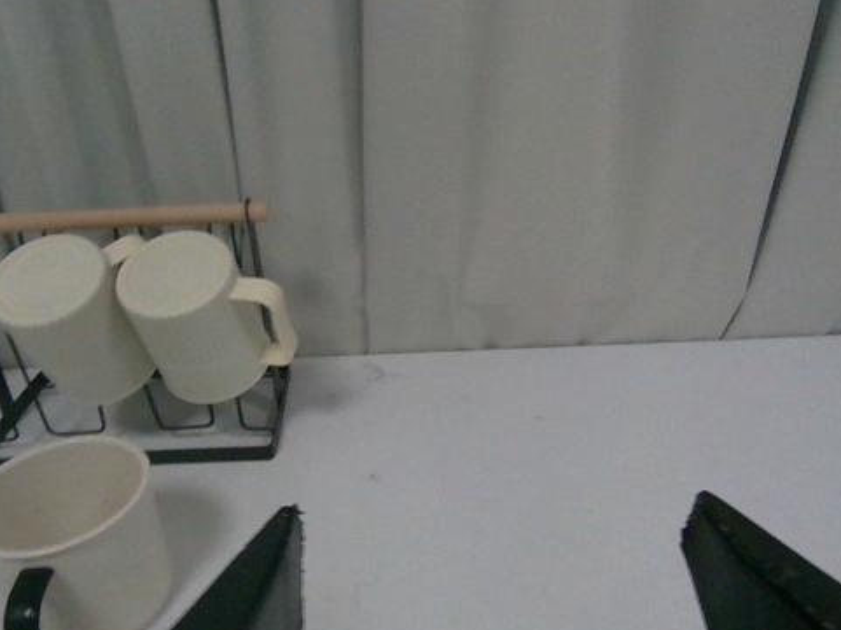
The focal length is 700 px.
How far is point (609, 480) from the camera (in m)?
0.493
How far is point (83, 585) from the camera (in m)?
0.343
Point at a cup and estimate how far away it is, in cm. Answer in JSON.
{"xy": [65, 522], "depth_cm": 40.3}
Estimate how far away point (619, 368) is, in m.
0.622
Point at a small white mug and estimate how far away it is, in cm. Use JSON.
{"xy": [49, 294], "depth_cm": 42.2}
